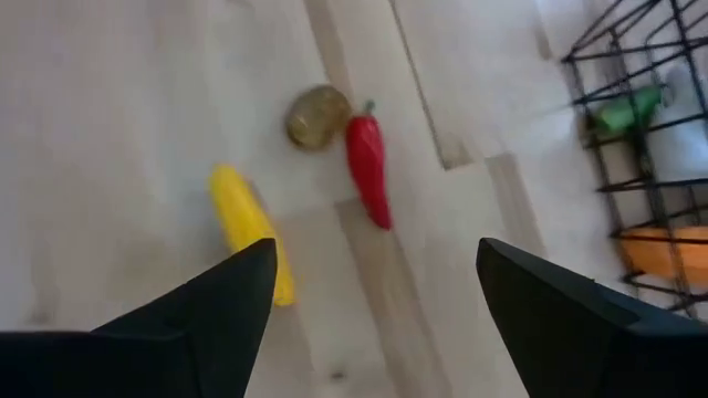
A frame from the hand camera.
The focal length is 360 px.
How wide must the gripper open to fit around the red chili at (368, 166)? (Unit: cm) Somewhere near 1.6cm.
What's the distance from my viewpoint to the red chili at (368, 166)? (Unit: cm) Looks like 16.0cm.
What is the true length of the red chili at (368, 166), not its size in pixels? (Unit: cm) My estimate is 5.0cm.
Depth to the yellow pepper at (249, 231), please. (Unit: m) It's 0.145m away.
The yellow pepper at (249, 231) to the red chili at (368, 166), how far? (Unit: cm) ~5.8cm
